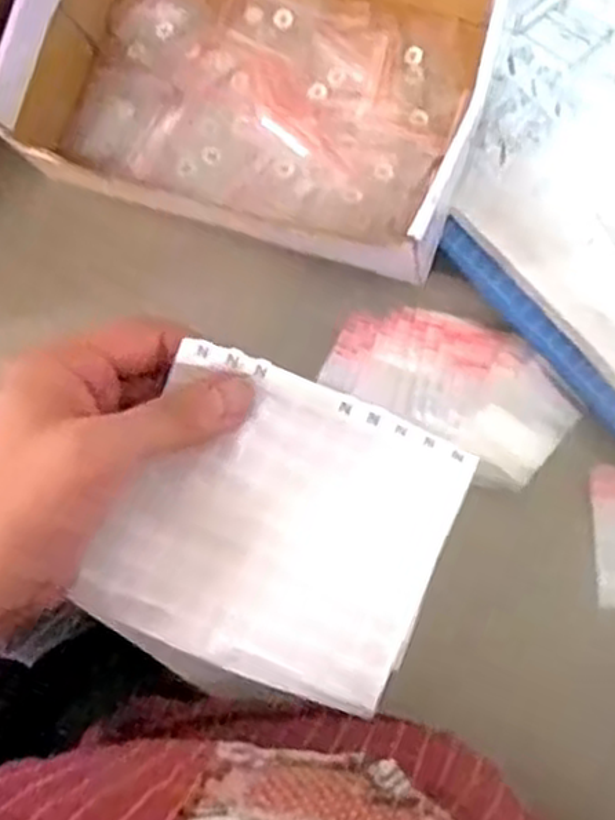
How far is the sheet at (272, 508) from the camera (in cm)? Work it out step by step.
Opposite edges: (106, 518), (408, 645)
Physical span ≈ 12.4 cm
Span in the image = √((408 - 106)² + (645 - 518)²) = 328 px
Focal length ≈ 930 px
Distance = focal length · physical span / span in the image = 930 · 12.4 / 328 = 35.2 cm
